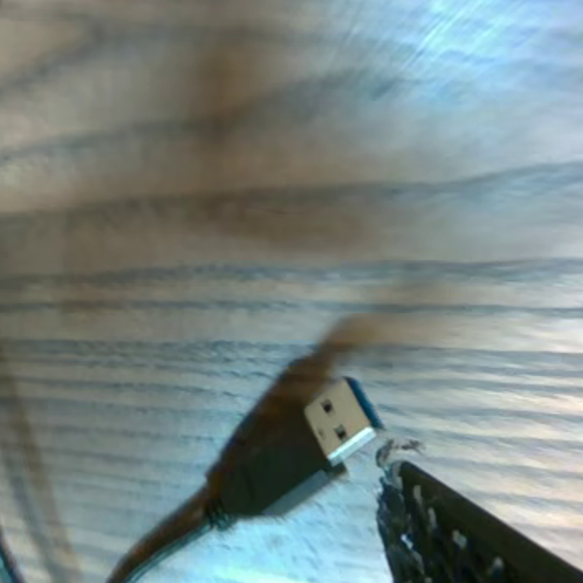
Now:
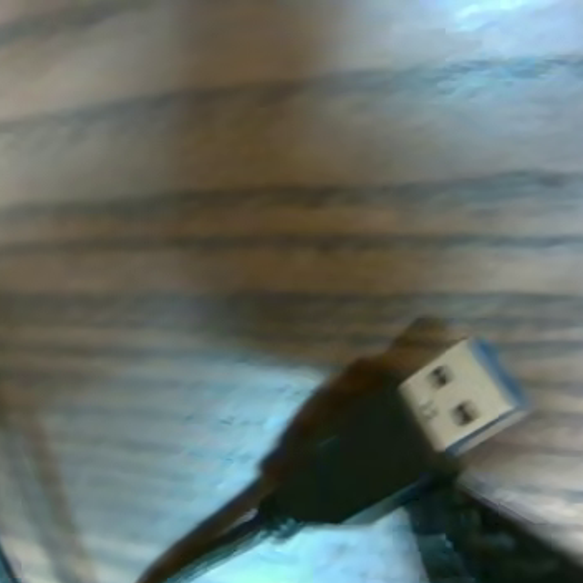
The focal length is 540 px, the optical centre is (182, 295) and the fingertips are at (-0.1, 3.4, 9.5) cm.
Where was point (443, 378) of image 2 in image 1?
[327, 407]
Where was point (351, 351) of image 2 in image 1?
[275, 385]
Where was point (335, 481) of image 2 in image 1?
[258, 484]
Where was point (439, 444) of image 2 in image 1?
[326, 455]
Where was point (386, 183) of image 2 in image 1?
[295, 265]
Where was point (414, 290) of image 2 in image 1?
[319, 341]
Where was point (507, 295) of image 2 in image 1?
[383, 345]
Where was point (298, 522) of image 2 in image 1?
[231, 517]
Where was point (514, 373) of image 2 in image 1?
[392, 402]
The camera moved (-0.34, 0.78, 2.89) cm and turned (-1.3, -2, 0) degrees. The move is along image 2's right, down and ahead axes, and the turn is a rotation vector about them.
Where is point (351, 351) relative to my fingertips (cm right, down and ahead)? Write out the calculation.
Match in image 1: (275, 385)
Lens distortion: small
Corrected for the turn = (275, 385) rotated by (1.3, 2, 0) degrees = (294, 373)
Shift in x = 294 - 351 = -57 px
Pixels from centre = 294 - 182 = 112 px
Depth = (focal length * move right - pixels from centre * move ahead) / shift = (540 * (-0.34) - 112 * 2.89) / (-57) = (-183.6 - 323.68) / (-57) = -507.28 / (-57) = 8.9 cm
Right of the camera = (x - centre x) * depth / focal length = (351 - 182) * 8.9 / 540 = 2.8 cm
Down from the camera = (y - centre y) * depth / focal length = (351 - 295) * 8.9 / 540 = 0.9 cm
Offset = (right, down, depth) - fingertips = (2.8, 0.9, 8.9) - (-0.1, 3.4, 9.5) = (2.9, -2.5, -0.6) cm
Is that point where the fingertips would close? no
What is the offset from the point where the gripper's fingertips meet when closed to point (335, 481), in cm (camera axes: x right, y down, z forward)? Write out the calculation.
Match in image 1: (258, 484)
Lens distortion: small
Corrected for the turn = (258, 484) rotated by (1.3, 2, 0) degrees = (277, 471)
Shift in x = 277 - 335 = -58 px
Pixels from centre = 277 - 182 = 95 px
Depth = (focal length * move right - pixels from centre * move ahead) / shift = (540 * (-0.34) - 95 * 2.89) / (-58) = (-183.6 - 274.55) / (-58) = -458.15 / (-58) = 7.9 cm
Right of the camera = (x - centre x) * depth / focal length = (335 - 182) * 7.9 / 540 = 2.2 cm
Down from the camera = (y - centre y) * depth / focal length = (481 - 295) * 7.9 / 540 = 2.7 cm
Offset = (right, down, depth) - fingertips = (2.2, 2.7, 7.9) - (-0.1, 3.4, 9.5) = (2.3, -0.7, -1.6) cm
Is that point where the fingertips would close? maybe
